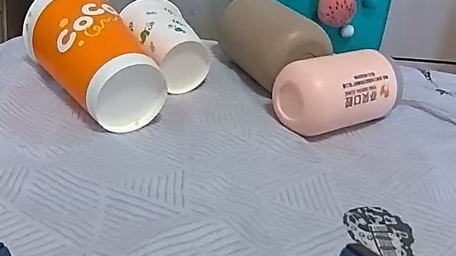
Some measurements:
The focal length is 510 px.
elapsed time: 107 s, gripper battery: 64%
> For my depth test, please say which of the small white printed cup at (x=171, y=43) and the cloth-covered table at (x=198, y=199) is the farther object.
small white printed cup
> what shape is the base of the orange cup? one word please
round
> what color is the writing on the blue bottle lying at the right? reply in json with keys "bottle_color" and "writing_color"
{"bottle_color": "pink, not blue", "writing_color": "dark"}
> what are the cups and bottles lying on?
a pale patterned cloth
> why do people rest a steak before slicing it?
resting helps the meat hold on to its juices when it's cut.
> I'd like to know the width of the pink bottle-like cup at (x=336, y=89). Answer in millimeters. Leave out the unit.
58
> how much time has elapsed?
107 seconds
